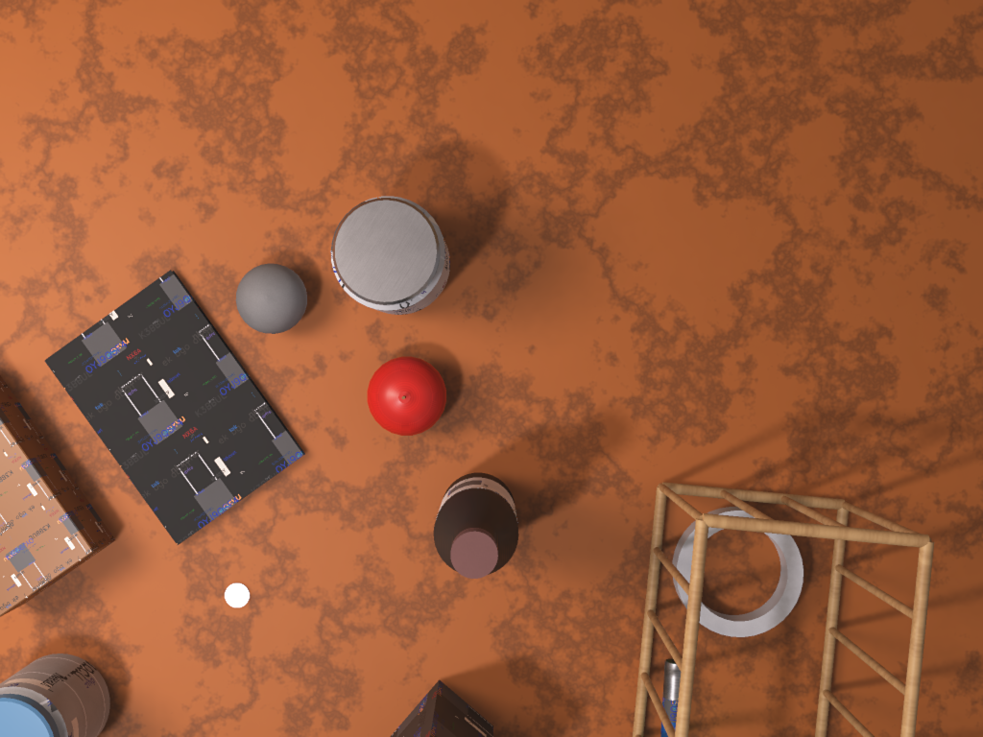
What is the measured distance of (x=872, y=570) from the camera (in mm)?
1033

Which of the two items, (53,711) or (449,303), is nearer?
(53,711)

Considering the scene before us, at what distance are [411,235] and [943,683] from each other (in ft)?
1.859

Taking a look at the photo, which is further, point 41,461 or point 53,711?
point 41,461

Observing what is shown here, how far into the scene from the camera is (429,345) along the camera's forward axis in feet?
3.383

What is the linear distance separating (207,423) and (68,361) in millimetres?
122

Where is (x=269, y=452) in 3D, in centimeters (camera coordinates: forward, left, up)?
(102.2, 17.8, -6.7)

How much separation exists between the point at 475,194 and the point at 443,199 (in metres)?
0.027

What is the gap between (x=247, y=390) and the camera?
1.021 metres

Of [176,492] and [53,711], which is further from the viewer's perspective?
[176,492]

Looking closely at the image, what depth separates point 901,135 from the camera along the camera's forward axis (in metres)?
1.029

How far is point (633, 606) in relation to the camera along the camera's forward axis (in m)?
1.034

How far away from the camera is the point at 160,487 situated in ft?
3.354

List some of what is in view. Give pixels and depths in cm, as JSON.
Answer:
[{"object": "jar", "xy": [391, 255], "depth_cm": 89.6}]

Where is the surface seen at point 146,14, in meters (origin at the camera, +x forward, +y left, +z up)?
(1.028, 0.279, 0.286)

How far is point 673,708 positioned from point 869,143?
48.1cm

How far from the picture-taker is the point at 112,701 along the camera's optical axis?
3.396 ft

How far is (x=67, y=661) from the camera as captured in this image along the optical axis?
3.314 feet
